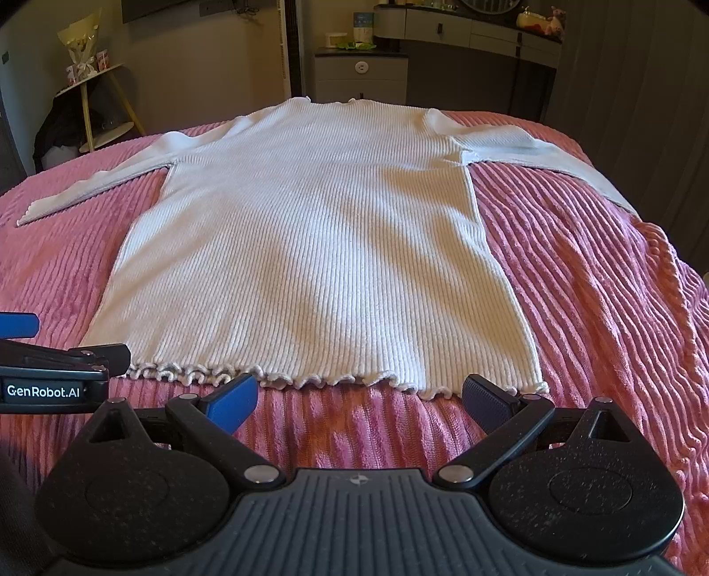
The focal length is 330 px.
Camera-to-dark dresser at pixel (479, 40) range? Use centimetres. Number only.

104.3

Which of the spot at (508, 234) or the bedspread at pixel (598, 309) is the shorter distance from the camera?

bedspread at pixel (598, 309)

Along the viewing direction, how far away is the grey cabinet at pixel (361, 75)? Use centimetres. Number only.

119.0

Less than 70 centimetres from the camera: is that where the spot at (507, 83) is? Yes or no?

no

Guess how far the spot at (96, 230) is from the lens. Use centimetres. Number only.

35.5

